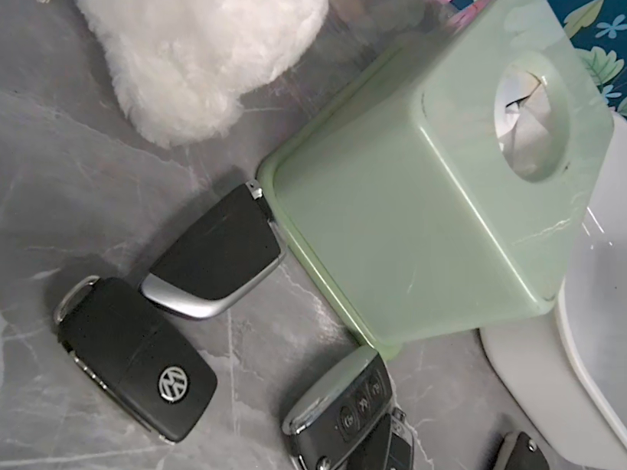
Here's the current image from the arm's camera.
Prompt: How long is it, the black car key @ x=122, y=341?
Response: 0.068 meters

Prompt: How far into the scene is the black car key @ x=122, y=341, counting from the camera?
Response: 0.194 meters

